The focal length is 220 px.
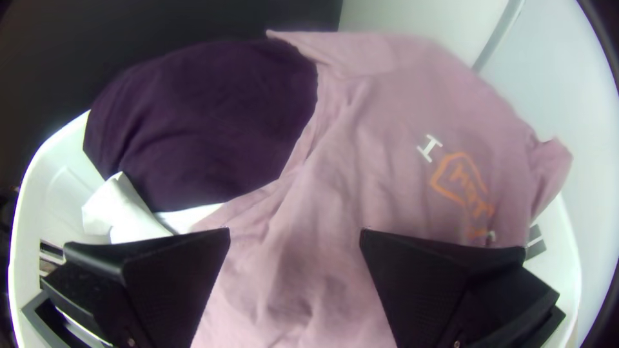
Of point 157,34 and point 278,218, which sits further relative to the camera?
point 157,34

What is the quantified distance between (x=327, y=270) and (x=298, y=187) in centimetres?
6.2

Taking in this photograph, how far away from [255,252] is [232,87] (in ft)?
0.42

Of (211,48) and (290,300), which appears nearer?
(290,300)

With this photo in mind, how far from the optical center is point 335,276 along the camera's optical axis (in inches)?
5.41

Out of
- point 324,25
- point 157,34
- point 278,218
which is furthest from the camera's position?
point 324,25

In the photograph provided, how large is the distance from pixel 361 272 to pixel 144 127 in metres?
0.20

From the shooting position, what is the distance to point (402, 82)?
0.20 meters

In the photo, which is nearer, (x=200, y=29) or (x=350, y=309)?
(x=350, y=309)

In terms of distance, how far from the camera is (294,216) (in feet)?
0.51

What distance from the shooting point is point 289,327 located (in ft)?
0.41

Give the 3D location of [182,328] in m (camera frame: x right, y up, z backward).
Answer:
(-0.041, -0.055, -0.060)

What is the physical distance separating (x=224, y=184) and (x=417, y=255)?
15.0cm

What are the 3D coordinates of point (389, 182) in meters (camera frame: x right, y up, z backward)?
(0.073, -0.003, -0.160)

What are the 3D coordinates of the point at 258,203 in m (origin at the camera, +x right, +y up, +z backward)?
(-0.027, -0.020, -0.169)

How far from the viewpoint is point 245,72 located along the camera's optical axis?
0.16 metres

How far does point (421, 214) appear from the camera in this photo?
151 mm

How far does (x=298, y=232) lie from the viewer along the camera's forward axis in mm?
152

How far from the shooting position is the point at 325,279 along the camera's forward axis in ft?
0.45

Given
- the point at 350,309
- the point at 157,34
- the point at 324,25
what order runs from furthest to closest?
the point at 324,25
the point at 157,34
the point at 350,309

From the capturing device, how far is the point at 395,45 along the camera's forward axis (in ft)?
0.69

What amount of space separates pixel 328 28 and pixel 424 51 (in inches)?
26.36

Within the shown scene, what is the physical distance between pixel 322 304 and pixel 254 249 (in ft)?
0.20
